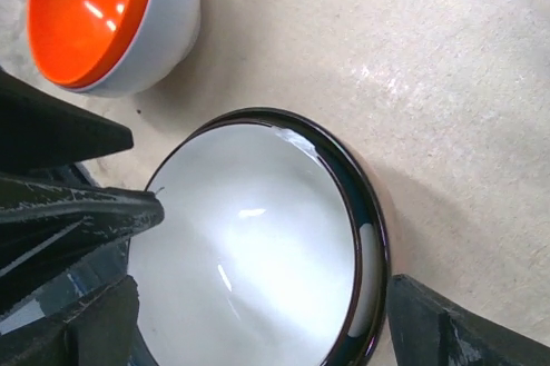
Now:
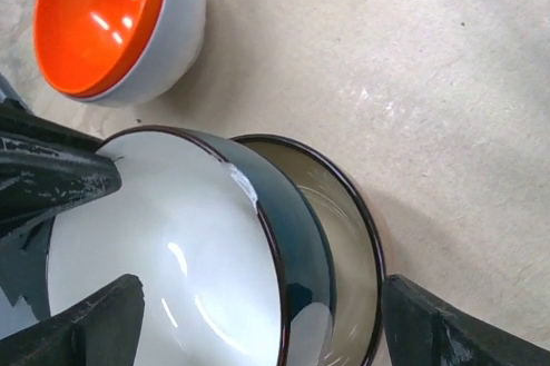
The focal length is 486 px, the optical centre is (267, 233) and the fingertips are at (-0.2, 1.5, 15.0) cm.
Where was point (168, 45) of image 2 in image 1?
[161, 29]
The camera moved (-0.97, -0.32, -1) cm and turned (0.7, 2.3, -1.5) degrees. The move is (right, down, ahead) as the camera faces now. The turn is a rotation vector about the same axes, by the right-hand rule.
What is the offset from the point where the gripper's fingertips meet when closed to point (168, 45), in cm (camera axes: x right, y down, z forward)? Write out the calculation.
In image 1: (161, 29)
Lens distortion: small
With the camera's turn undone = (161, 29) rotated by (-0.7, -2.3, 1.5) degrees = (146, 31)
Shift in x = 146 - 168 = -22 px
Pixels from centre = 146 - 267 = -121 px
Depth = (focal length * move right - pixels from centre * move ahead) / shift = (486 * (-0.97) - (-121) * (-1)) / (-22) = (-471.42 - 121) / (-22) = -592.42 / (-22) = 26.9 cm
Right of the camera = (x - centre x) * depth / focal length = (168 - 267) * 26.9 / 486 = -5.5 cm
Down from the camera = (y - centre y) * depth / focal length = (45 - 233) * 26.9 / 486 = -10.4 cm
From the fingertips = (right, down, depth) - fingertips = (-5.5, -10.4, 26.9) - (-0.2, 1.5, 15.0) = (-5.3, -11.9, 11.9) cm
Between the fingers? no
